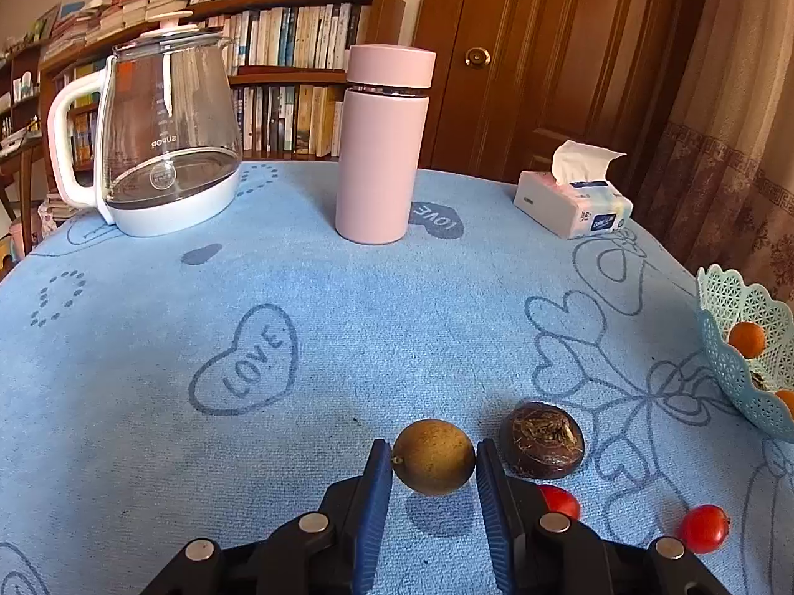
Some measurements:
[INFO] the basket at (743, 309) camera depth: 0.313 m
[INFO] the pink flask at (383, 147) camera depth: 0.253 m
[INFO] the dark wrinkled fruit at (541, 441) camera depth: 0.168 m
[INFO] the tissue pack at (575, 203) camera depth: 0.362 m
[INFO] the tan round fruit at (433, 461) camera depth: 0.118 m
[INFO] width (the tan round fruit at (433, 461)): 0.027 m
